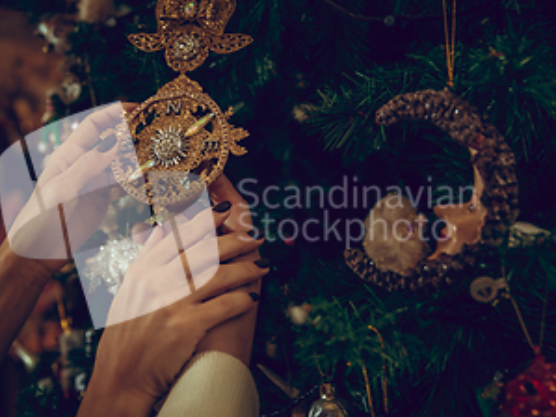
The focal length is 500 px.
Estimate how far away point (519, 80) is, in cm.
37.3
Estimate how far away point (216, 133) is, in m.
0.517
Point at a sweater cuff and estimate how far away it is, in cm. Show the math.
Pixel: (212, 397)
Endpoints: (168, 397), (257, 397)
Size in pixels = 257 - 168 = 89 px
Physical size ≈ 7.5 cm
Distance = focal length · physical size / size in pixels = 500 · 7.5 / 89 = 42.1 cm
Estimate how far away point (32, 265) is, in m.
0.561
